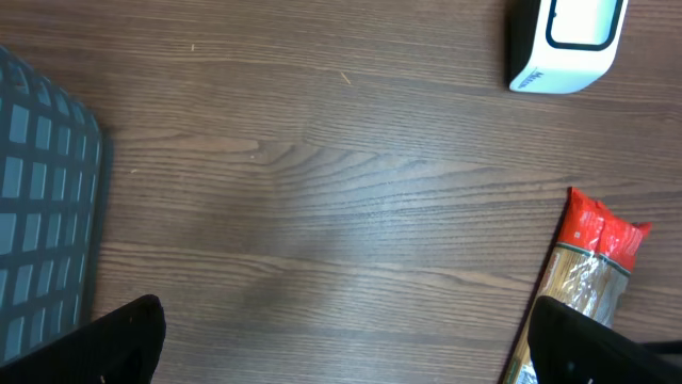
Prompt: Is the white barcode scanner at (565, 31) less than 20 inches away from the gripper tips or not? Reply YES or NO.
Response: YES

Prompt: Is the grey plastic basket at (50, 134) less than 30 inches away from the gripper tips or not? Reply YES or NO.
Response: YES

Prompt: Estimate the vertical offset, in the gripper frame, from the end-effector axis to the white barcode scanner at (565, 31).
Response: up: 2.6 inches

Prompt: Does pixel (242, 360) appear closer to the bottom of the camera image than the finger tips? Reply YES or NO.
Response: YES

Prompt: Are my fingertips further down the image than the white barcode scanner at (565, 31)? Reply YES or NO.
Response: YES

